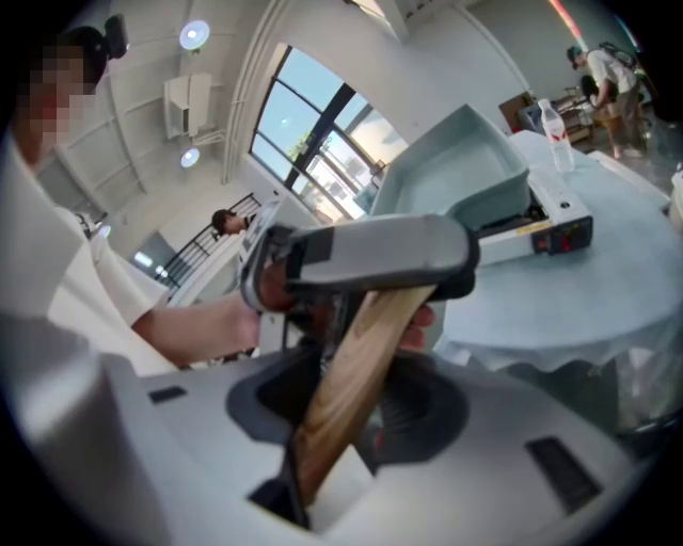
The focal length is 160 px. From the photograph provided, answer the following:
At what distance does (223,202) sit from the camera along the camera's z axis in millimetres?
4708

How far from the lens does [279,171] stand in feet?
14.870

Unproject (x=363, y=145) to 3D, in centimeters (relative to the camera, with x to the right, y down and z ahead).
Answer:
(39.0, -272.6, 304.0)

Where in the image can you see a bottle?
[552, 121]

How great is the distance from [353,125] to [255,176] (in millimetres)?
3781

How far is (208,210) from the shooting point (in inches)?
171.75

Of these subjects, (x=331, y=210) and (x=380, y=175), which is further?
(x=331, y=210)

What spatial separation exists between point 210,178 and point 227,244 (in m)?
2.834

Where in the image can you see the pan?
(454, 172)

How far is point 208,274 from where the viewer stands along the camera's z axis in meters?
4.037

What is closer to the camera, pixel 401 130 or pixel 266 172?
pixel 401 130

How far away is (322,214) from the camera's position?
5.033 meters

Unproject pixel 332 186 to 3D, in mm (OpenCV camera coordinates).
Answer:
(-370, -2289, 4162)

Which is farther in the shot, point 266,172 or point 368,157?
point 266,172

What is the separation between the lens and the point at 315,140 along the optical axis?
10.796ft

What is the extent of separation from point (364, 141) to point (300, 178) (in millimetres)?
2306

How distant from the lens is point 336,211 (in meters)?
4.776

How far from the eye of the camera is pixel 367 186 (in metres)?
2.894

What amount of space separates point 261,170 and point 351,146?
323.9 cm
